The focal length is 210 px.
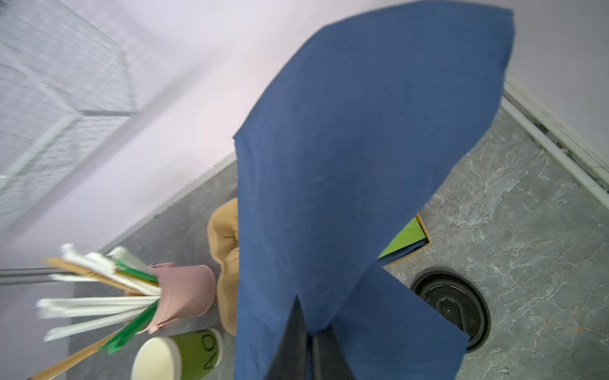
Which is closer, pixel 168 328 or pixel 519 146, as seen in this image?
pixel 519 146

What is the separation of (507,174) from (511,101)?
4.76 inches

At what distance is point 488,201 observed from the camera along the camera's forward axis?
11.77 inches

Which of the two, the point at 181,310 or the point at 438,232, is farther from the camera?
the point at 181,310

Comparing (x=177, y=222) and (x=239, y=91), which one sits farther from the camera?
(x=177, y=222)

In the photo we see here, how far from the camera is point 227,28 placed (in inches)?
12.88

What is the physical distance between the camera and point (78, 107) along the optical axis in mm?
181

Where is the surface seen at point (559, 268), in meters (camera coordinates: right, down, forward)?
(0.302, 0.096, 0.255)

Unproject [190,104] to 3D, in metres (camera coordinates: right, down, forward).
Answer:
(-0.221, -0.139, 0.401)

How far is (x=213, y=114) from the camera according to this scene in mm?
434

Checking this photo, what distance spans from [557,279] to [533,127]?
0.19m

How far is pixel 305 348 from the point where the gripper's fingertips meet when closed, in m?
0.03

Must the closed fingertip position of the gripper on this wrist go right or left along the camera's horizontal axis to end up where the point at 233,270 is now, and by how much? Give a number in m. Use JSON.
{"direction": "left", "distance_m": 0.129}

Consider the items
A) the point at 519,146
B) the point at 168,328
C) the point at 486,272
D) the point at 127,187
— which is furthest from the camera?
the point at 127,187

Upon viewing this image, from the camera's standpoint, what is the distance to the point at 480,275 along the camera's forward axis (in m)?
0.28

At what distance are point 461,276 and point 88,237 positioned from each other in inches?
34.44

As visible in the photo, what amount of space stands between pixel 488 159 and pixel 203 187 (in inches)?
22.30

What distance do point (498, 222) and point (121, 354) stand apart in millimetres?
789

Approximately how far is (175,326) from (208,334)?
12.7cm

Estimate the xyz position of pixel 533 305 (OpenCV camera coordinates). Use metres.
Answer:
(0.270, 0.138, 0.255)

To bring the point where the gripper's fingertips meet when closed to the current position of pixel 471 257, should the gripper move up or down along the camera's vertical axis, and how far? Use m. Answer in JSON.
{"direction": "down", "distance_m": 0.045}

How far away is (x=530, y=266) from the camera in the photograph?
0.27m

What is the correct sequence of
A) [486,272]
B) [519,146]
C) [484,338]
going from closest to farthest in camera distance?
[484,338], [486,272], [519,146]

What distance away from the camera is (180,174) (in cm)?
53.5

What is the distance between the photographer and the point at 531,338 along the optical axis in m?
0.25

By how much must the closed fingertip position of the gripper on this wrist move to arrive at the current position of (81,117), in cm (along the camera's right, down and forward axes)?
(-19.4, -10.3, 8.9)

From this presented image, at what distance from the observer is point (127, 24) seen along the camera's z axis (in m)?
0.28
